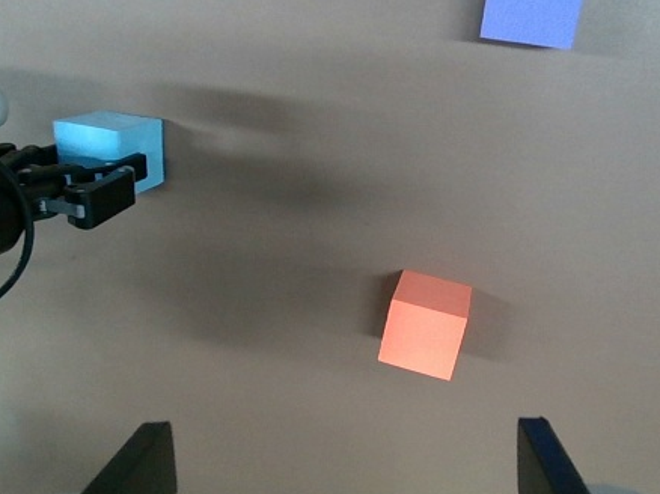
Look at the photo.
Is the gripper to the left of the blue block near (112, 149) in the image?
No.
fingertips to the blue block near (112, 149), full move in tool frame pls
203 mm to the left, then 79 mm up, then 311 mm forward.
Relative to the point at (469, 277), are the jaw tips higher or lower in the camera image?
Lower.
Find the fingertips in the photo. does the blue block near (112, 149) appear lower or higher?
Higher.
